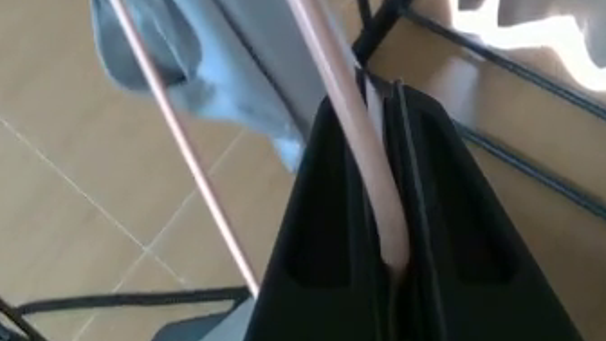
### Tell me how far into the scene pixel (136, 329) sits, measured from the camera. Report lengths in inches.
approx. 46.1 in

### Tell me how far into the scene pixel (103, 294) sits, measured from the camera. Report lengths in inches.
approx. 47.3 in

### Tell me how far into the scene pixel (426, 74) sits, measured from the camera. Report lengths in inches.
approx. 43.5 in

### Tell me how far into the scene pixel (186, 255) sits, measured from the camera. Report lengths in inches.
approx. 46.2 in

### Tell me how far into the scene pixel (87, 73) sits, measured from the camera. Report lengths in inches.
approx. 52.4 in

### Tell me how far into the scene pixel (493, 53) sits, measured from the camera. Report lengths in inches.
approx. 42.0 in

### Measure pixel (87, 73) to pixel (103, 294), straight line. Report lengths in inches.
approx. 19.3 in

